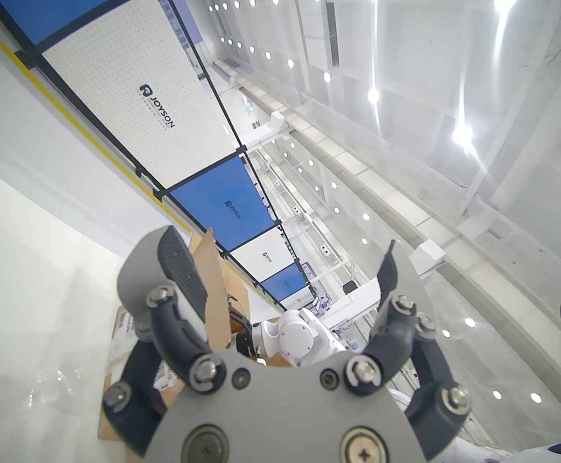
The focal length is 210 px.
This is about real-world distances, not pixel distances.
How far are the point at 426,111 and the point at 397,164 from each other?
213.8 centimetres

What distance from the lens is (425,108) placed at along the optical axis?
6.422 metres

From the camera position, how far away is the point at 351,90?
834.8 centimetres

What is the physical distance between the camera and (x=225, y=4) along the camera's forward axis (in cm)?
1016.7

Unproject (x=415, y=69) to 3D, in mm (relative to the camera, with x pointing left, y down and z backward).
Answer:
(-3890, -4926, -5998)

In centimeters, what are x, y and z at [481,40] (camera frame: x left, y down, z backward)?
(-469.6, -462.0, -433.2)

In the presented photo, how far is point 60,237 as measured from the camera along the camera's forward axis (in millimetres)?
380

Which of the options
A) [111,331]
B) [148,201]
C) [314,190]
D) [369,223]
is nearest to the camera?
[111,331]

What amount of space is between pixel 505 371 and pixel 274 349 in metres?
10.356

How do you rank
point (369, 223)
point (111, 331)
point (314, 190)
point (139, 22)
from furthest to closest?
point (314, 190)
point (369, 223)
point (139, 22)
point (111, 331)

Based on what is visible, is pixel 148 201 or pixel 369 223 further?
pixel 369 223

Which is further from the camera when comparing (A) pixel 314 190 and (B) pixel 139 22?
(A) pixel 314 190

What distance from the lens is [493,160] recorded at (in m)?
5.588

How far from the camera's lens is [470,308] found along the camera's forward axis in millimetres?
6813

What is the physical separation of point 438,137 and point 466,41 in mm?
2659

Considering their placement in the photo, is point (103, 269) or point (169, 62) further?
point (169, 62)

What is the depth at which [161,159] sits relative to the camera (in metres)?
2.157

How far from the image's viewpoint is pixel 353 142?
9412mm

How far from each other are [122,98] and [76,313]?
213.9 cm

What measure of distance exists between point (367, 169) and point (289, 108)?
5.679 metres

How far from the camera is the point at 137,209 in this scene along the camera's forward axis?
1.888 m

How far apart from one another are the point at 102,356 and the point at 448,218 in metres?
9.375

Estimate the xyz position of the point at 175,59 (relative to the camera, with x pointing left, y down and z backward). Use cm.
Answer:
(93.9, -144.3, -166.8)
